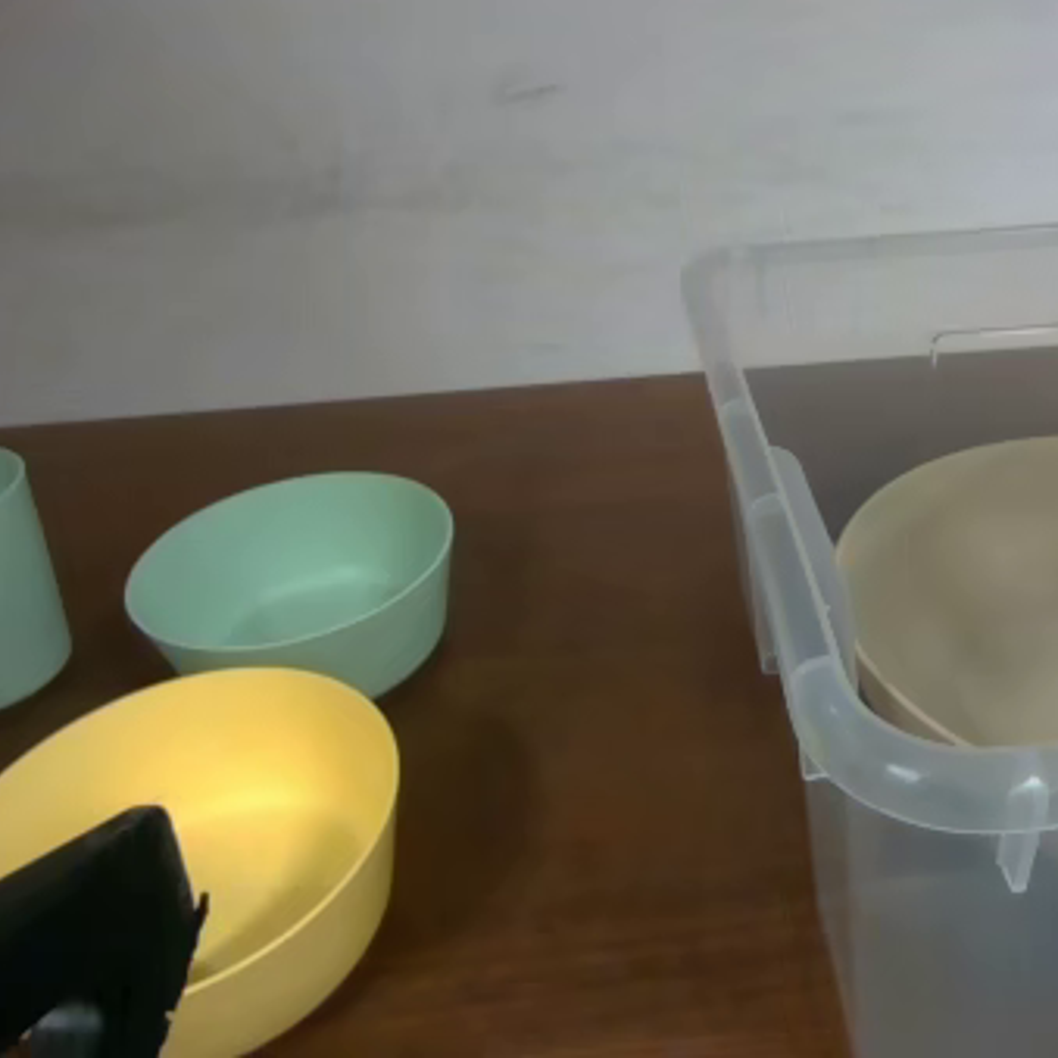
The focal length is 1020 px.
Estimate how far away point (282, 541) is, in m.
0.42
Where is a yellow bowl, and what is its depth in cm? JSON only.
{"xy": [254, 747], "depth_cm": 31.7}
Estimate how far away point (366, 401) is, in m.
0.62
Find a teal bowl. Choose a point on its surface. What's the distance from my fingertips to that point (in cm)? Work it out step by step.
Where the fingertips would meet: pixel (673, 857), depth: about 9.5 cm
Teal bowl: pixel (294, 578), depth: about 42.4 cm
Forward = object depth - fingertip depth = 42.4 - 9.5 = 32.9 cm
Right of the fingertips: about -16.2 cm
Down from the fingertips: about 0.0 cm
Straight-line distance = sqrt(forward^2 + right^2 + down^2) = sqrt(32.9^2 + (-16.2)^2 + 0.0^2) = 36.7 cm
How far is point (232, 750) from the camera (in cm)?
31.6
